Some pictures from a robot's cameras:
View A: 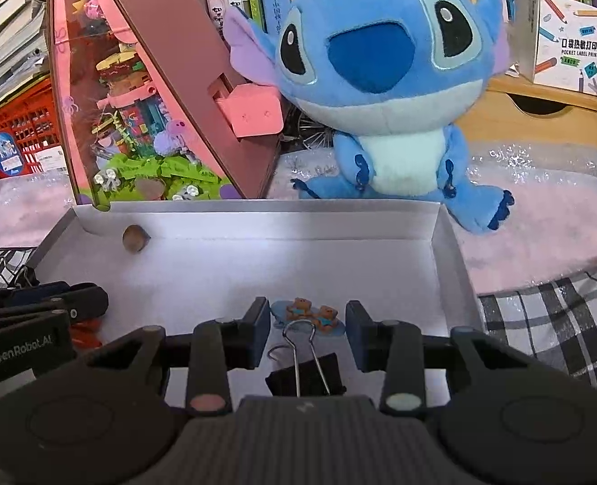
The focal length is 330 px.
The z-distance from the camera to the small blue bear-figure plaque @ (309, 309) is 173 mm.
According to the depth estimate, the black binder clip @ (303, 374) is 146 mm from the camera.
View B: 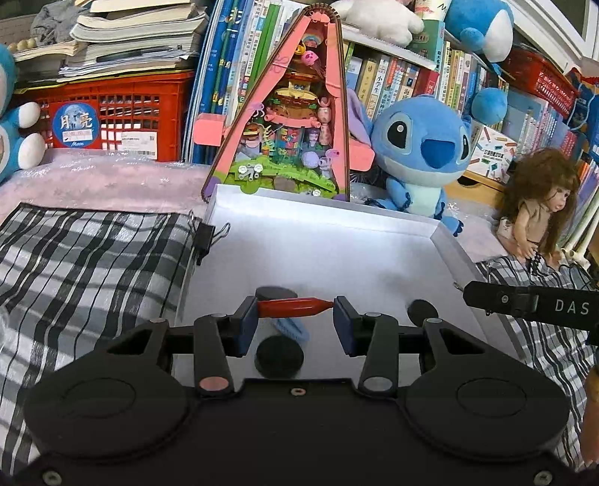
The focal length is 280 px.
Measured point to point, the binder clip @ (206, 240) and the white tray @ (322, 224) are 147 mm apart.
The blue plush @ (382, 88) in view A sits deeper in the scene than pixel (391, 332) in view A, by 73 mm.
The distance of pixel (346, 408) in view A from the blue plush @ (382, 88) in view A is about 161 mm.
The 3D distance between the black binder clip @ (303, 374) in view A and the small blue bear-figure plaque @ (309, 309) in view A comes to 38 mm.
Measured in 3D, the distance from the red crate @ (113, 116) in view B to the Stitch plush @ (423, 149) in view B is 426 mm.
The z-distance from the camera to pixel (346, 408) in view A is 56 mm.
